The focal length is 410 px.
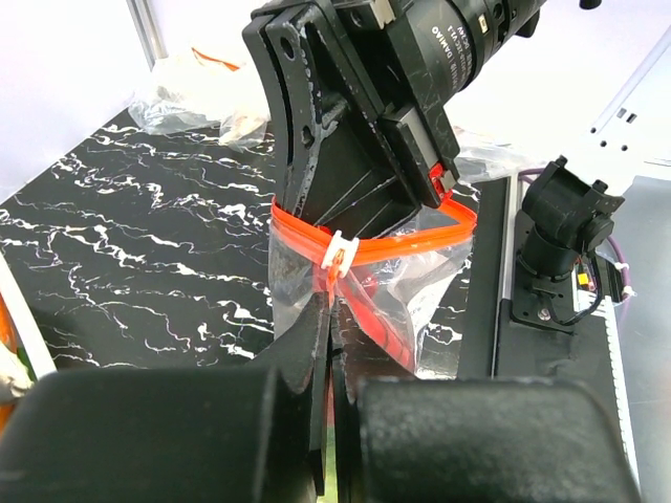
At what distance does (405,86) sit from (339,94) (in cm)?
2.5

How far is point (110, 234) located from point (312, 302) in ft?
1.786

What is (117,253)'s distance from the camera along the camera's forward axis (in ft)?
1.822

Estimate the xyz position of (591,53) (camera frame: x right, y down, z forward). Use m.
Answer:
(0.378, -0.299, 0.599)

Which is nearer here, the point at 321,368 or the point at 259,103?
the point at 321,368

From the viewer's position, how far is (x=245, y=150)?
0.715 m

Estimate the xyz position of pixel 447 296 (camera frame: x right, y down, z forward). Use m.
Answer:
(0.136, 0.050, 0.506)

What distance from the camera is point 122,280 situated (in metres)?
0.525

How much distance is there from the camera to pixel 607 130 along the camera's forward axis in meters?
0.390

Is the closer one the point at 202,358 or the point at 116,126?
the point at 202,358

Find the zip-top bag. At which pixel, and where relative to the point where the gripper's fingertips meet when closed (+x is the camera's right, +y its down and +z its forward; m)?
(419,304), offset (0.041, 0.004, 0.042)

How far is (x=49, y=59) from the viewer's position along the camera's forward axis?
646 mm

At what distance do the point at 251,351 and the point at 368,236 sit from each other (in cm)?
30.4

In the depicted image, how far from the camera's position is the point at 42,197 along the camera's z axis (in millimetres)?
635

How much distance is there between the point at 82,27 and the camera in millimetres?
684

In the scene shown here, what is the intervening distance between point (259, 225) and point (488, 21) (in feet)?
1.500

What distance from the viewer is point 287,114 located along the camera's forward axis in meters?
0.170

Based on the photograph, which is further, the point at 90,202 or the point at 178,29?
the point at 178,29
